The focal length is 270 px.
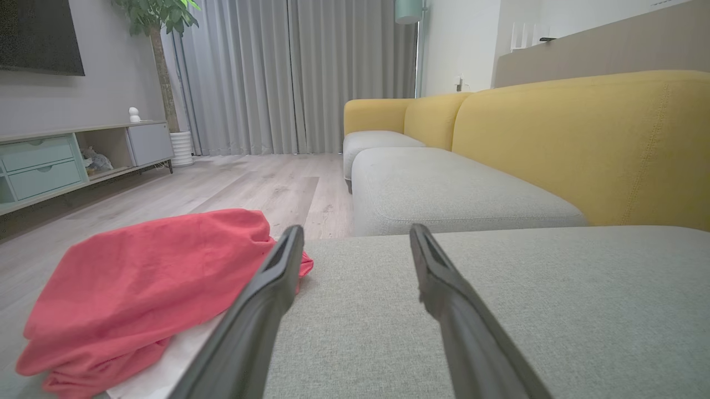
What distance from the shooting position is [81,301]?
8.53 inches

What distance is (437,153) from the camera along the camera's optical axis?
1.37m

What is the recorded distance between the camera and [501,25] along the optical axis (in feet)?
5.24

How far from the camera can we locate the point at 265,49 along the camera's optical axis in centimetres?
320.1

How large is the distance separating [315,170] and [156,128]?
4.675 ft

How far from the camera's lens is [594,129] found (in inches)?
27.23

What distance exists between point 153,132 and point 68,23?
883 millimetres

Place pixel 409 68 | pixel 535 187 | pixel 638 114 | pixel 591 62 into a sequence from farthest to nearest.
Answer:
pixel 409 68 > pixel 591 62 > pixel 535 187 > pixel 638 114

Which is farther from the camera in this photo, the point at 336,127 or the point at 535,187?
the point at 336,127

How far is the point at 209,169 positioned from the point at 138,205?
3.412 feet

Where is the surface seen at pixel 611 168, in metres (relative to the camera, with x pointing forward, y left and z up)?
(0.647, -0.633, 0.107)

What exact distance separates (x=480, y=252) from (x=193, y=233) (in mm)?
358

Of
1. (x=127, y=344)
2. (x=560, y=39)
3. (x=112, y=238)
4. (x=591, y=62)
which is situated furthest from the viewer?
(x=560, y=39)

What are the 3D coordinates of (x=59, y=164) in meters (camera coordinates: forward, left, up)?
(1.490, 1.721, 0.276)

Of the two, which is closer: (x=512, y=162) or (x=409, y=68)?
(x=512, y=162)

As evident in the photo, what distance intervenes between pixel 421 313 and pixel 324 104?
11.584 ft

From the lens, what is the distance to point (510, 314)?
0.26 m

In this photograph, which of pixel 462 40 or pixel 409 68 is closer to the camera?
pixel 462 40

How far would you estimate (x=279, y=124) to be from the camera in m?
3.48

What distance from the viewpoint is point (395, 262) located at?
36.7 centimetres

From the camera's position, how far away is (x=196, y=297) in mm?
235

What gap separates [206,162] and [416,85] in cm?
268.7

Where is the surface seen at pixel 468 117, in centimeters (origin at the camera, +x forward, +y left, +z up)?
(141.9, -59.8, 50.0)
